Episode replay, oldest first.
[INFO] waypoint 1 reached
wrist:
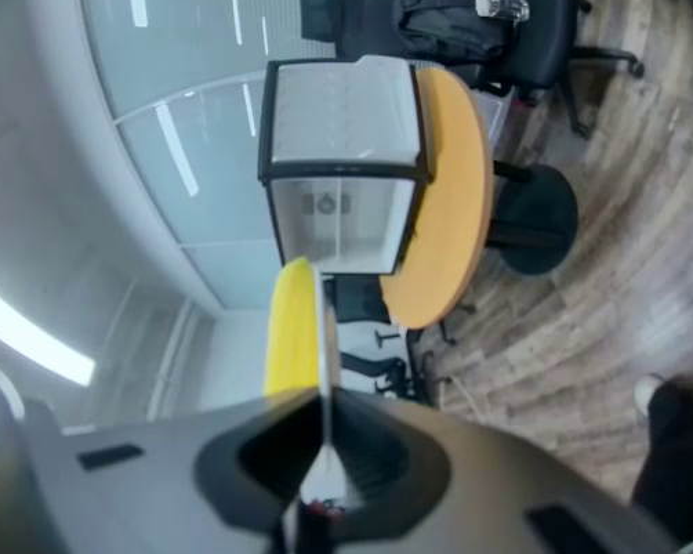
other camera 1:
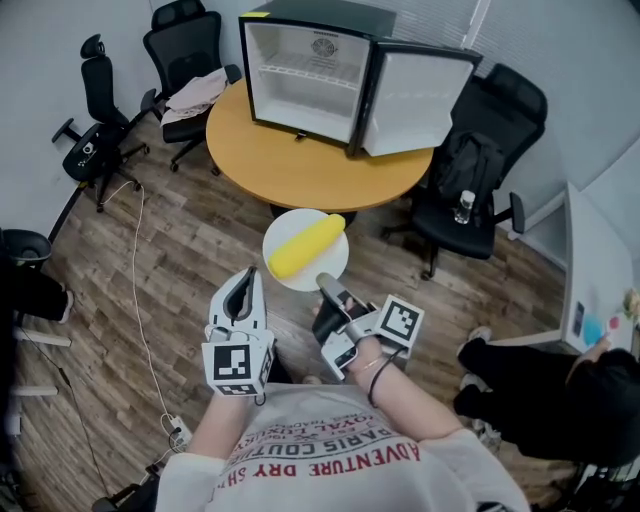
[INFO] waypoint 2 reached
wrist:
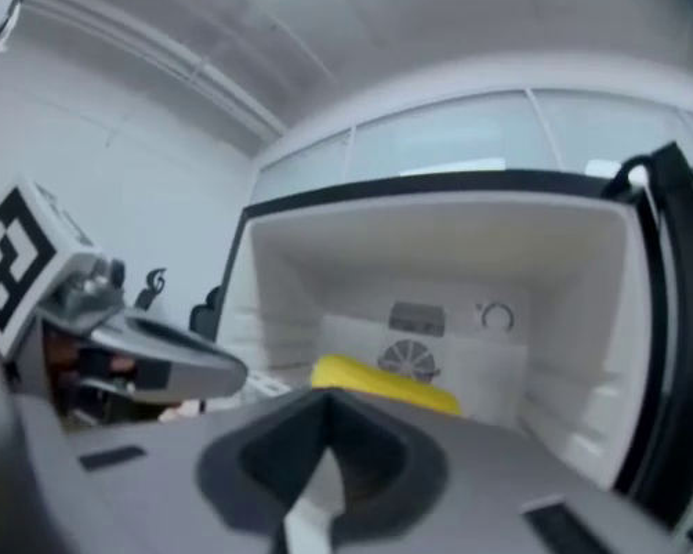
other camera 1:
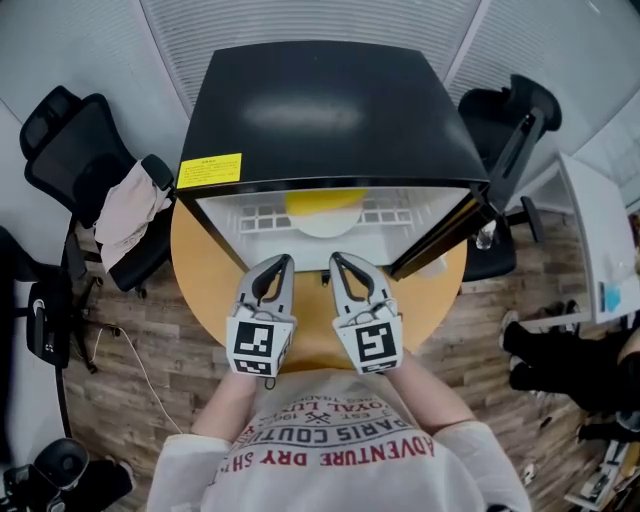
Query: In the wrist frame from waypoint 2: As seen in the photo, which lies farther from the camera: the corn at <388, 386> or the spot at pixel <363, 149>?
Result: the spot at pixel <363, 149>
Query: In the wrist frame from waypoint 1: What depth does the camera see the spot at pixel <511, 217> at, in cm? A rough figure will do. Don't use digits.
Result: one hundred centimetres
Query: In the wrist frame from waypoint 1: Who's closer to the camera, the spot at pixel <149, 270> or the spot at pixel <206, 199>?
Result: the spot at pixel <206, 199>
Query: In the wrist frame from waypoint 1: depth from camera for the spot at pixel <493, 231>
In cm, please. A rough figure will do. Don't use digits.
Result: sixty-seven centimetres
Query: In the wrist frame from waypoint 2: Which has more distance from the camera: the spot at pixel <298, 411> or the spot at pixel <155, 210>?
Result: the spot at pixel <155, 210>
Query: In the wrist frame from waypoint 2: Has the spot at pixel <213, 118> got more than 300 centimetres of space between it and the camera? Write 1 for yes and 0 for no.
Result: 0
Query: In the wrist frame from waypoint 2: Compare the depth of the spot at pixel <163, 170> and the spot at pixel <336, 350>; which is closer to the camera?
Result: the spot at pixel <336, 350>
